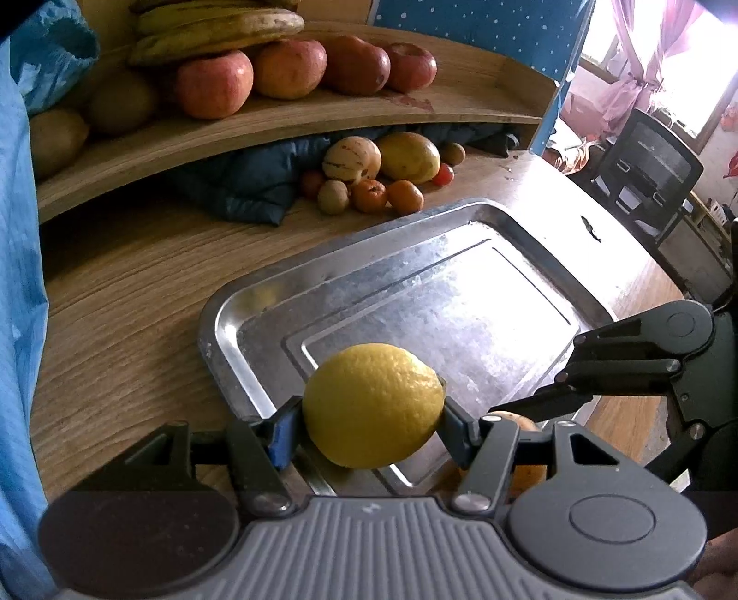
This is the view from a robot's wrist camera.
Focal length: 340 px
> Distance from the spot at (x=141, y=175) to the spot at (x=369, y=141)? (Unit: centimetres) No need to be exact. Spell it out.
Eighteen centimetres
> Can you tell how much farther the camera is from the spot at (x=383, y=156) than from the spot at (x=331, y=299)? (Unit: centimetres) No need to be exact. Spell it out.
Seven centimetres
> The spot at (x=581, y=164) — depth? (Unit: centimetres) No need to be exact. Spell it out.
One hundred fifty-seven centimetres
